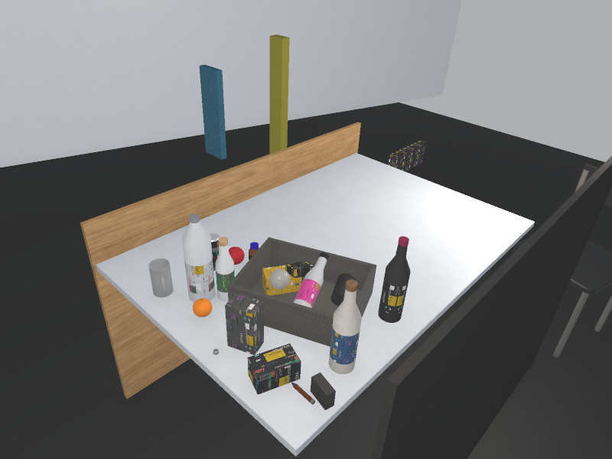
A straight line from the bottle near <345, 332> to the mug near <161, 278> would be 0.64m long.
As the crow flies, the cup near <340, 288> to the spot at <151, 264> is 0.63m.
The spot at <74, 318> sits 2.49m from the camera.
